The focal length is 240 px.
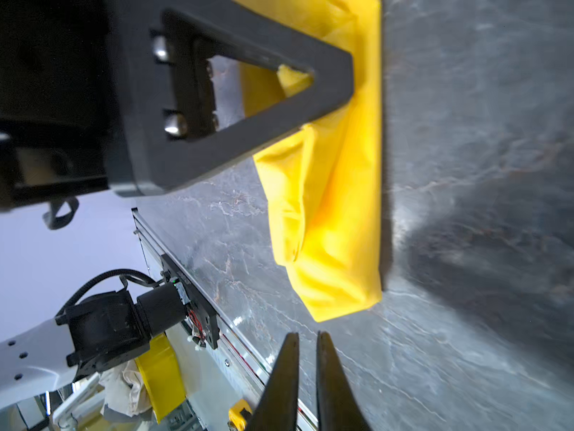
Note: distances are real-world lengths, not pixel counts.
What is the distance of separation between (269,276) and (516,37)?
185 millimetres

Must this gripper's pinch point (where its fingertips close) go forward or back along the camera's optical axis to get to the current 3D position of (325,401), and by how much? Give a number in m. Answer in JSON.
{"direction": "back", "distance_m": 0.034}

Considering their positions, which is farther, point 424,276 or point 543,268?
point 424,276

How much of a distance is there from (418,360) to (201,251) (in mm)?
265

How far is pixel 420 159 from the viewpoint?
8.7 centimetres

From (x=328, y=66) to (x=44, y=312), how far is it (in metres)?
0.800

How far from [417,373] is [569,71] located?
122mm

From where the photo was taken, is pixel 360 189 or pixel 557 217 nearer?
pixel 557 217

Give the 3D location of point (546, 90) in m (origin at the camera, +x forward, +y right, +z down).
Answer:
(0.058, 0.069, -0.031)

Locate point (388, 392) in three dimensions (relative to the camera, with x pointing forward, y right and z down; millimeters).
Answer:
(81, 35, 56)

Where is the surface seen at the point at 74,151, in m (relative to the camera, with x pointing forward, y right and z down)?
(0.077, -0.063, -0.018)

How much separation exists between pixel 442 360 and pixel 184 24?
15.9 centimetres

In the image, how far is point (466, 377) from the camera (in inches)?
3.82

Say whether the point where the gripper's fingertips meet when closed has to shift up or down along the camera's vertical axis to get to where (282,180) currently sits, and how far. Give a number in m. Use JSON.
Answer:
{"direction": "up", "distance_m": 0.063}

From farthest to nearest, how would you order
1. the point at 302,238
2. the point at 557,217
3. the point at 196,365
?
the point at 196,365 → the point at 302,238 → the point at 557,217

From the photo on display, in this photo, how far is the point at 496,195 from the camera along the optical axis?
7.2cm

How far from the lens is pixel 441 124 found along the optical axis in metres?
0.078

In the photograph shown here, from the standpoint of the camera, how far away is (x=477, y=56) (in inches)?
2.61

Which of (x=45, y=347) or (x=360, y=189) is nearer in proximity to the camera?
(x=360, y=189)

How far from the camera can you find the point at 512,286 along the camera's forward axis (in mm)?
76

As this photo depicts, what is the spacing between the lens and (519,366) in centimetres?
8.1

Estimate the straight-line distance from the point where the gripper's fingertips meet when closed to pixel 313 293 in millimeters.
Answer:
29

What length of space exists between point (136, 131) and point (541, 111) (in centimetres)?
11.8

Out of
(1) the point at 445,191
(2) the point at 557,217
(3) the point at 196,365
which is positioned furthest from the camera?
(3) the point at 196,365

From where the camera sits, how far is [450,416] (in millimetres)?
107

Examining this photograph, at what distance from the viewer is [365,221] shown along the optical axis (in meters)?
0.102

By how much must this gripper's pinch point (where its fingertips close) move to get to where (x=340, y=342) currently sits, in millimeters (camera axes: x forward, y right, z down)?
(59, 28, 28)
